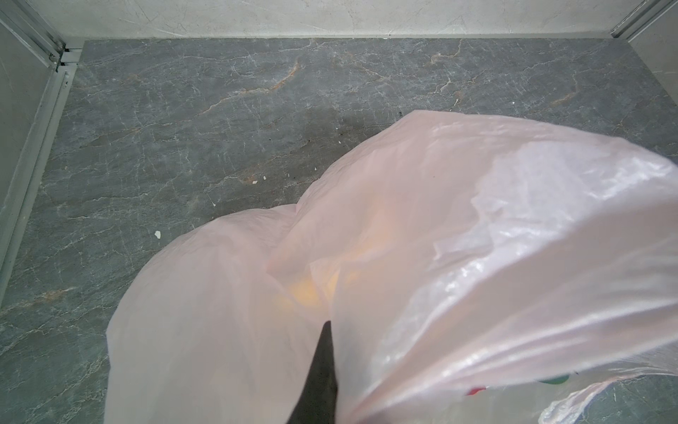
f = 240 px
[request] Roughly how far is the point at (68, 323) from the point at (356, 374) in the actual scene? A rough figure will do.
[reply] 36 centimetres
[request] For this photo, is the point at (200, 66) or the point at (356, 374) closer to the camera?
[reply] The point at (356, 374)
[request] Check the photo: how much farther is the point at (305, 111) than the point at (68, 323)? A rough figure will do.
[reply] 13 centimetres
